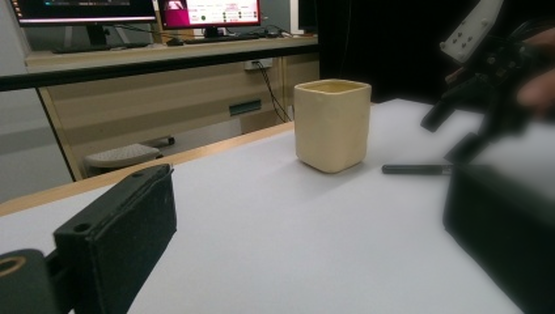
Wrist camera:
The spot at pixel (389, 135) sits 0.500 m from the camera.
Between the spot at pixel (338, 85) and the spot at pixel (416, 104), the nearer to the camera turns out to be the spot at pixel (338, 85).
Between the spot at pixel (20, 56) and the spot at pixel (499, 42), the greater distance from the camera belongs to the spot at pixel (20, 56).
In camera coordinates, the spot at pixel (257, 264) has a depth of 0.242 m.
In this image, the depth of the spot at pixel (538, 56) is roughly 0.273 m.
